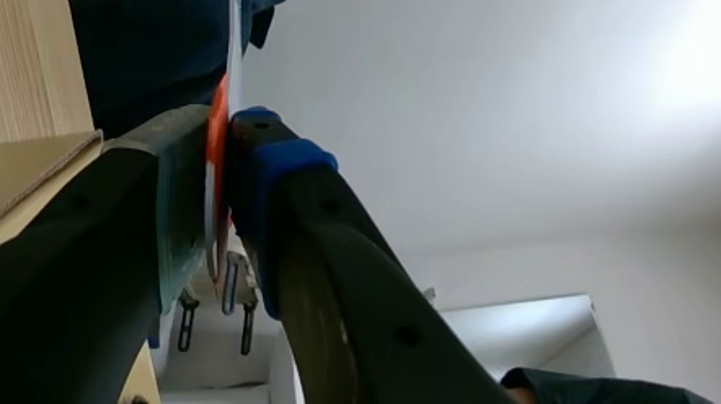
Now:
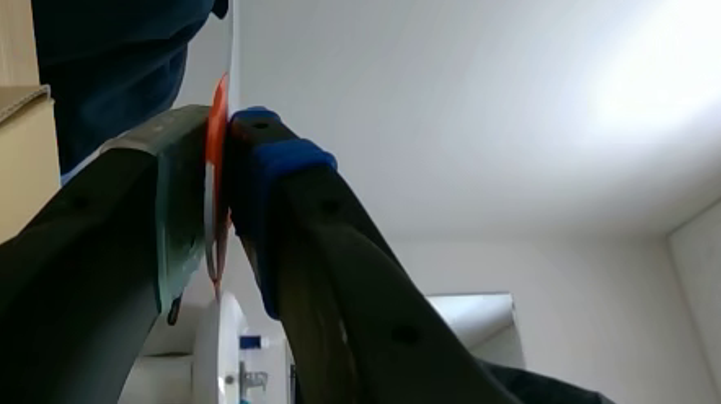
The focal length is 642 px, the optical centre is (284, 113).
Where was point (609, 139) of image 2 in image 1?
[672, 124]
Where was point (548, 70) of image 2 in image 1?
[598, 61]
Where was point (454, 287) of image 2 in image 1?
[528, 292]
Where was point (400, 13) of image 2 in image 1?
[438, 22]
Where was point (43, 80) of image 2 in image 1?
[96, 126]
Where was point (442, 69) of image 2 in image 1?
[488, 72]
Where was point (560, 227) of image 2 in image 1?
[633, 220]
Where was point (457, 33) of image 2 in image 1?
[499, 34]
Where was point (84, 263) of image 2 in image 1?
on the gripper
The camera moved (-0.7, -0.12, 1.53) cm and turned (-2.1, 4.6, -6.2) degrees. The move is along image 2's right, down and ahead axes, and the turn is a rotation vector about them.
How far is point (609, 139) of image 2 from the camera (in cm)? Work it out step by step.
In image 1: (672, 124)
Lens distortion: small
Corrected for the turn = (672, 124) rotated by (2.1, -4.6, 6.2) degrees = (602, 138)
Disparity in x = 602 - 609 = -7 px, too small to triangulate
Depth ≈ 182.5 cm
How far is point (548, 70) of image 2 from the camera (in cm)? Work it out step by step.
In image 1: (598, 61)
Lens distortion: small
Corrected for the turn = (598, 61) rotated by (2.1, -4.6, 6.2) degrees = (542, 70)
Disparity in x = 542 - 548 = -6 px, too small to triangulate
Depth ≈ 154.4 cm
